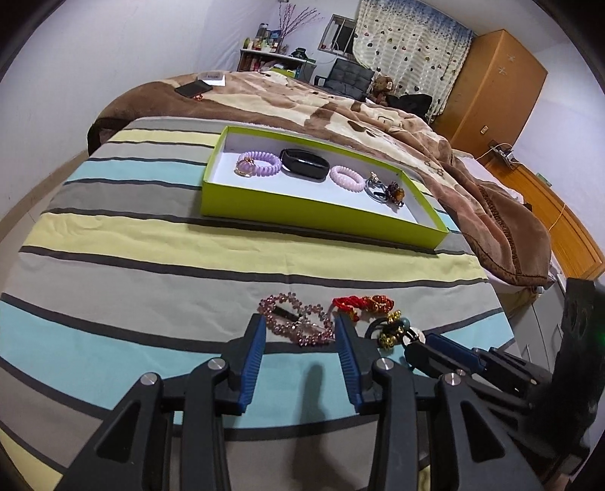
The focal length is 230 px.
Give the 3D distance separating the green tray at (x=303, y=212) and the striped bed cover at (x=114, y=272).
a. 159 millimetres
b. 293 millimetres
a.
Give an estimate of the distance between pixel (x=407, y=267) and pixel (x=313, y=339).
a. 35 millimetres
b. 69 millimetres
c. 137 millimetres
c.
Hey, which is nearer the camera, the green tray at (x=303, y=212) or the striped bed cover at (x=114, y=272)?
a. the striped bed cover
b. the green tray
a.
